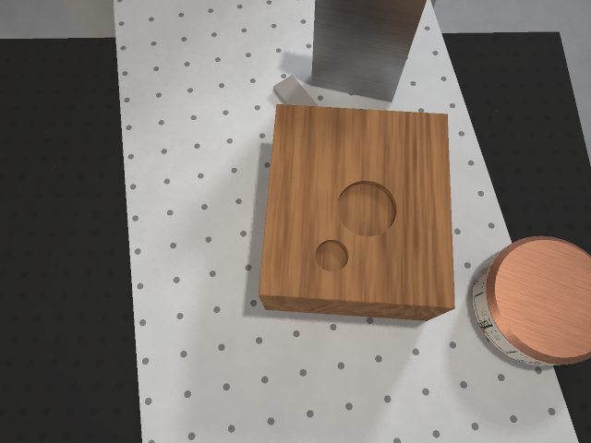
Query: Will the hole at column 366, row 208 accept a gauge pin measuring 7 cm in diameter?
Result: no
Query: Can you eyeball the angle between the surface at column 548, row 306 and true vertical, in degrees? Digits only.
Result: 90
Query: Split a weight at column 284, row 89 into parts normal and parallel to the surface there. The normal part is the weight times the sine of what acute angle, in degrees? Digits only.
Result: 89
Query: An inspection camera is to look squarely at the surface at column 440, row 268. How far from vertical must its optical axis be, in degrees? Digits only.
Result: 0
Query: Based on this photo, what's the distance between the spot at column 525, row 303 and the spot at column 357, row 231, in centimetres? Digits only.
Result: 12
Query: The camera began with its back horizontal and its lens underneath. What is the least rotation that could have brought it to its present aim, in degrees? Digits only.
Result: 19
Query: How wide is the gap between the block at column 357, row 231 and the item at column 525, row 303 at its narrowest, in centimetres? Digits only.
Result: 3
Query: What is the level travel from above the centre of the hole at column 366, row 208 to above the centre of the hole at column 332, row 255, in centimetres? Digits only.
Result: 4
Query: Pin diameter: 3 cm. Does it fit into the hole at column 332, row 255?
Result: no
